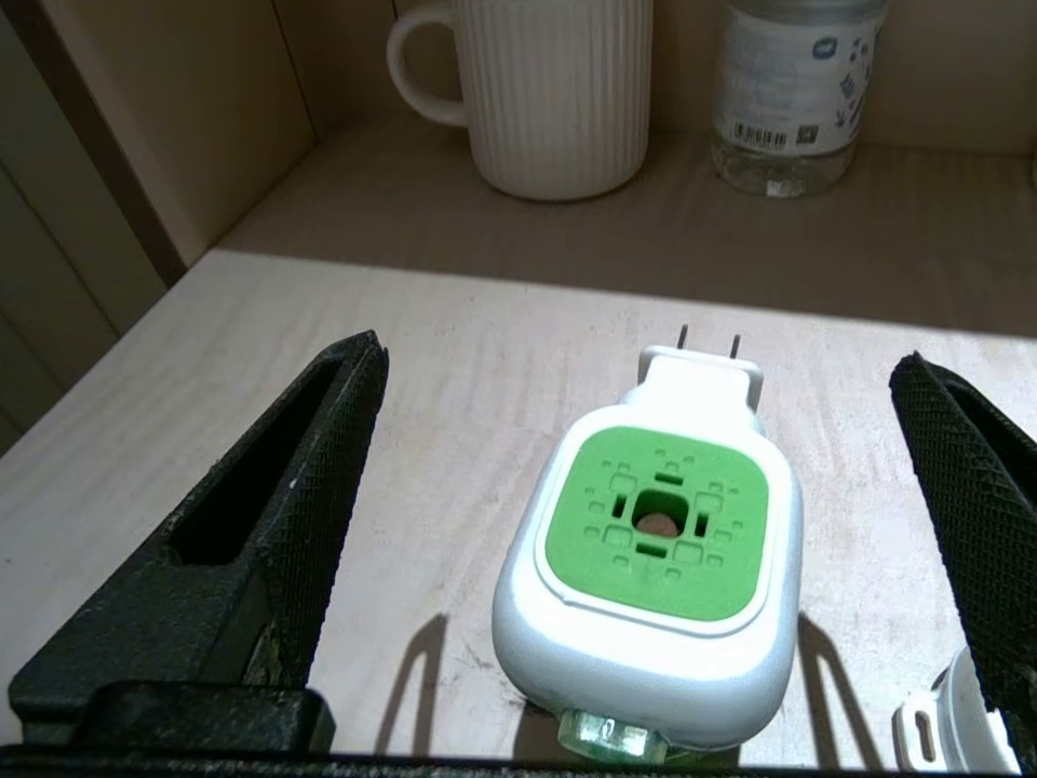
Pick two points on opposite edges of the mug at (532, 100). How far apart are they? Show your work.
Actual span ≈ 12.2 cm
Edges: (405, 100), (649, 100)
Apparent span = 649 - 405 = 244 px
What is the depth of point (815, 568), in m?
0.201
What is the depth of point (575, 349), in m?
0.272
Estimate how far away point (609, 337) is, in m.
0.276
